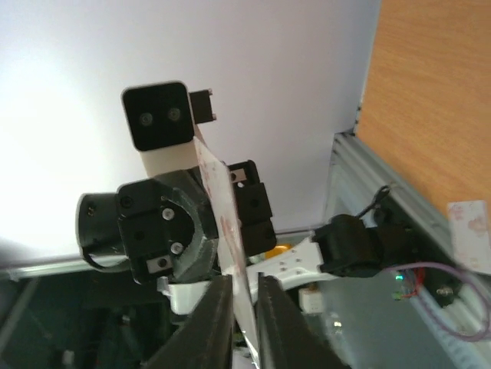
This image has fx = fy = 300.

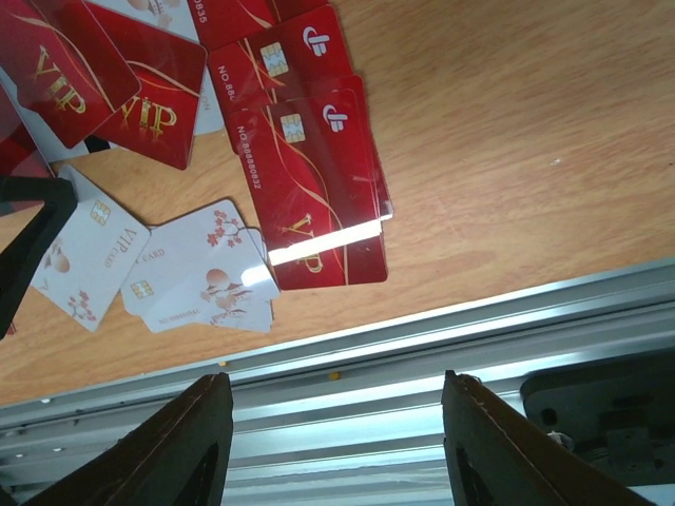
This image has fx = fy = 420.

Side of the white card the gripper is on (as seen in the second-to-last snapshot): left
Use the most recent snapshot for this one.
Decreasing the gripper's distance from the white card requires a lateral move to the left.
